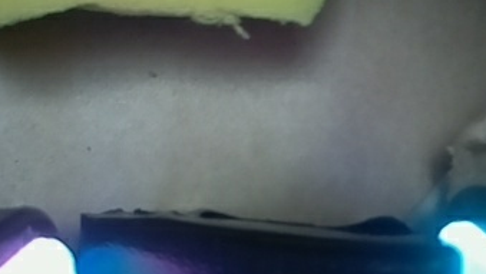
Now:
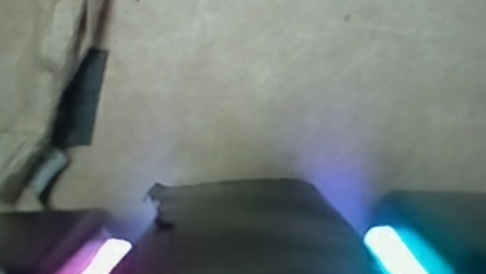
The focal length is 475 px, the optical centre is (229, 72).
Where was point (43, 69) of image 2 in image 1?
out of view
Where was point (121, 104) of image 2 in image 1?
out of view
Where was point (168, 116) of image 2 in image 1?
out of view
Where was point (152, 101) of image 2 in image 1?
out of view
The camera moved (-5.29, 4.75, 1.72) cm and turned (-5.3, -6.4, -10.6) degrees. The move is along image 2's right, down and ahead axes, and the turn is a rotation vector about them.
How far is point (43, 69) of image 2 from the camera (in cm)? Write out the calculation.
Same point in image 1: out of view, so can't triangulate
Depth by eye ~ 6.7 cm
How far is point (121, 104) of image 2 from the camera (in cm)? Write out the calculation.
Same point in image 1: out of view, so can't triangulate
Depth by eye ~ 6.7 cm
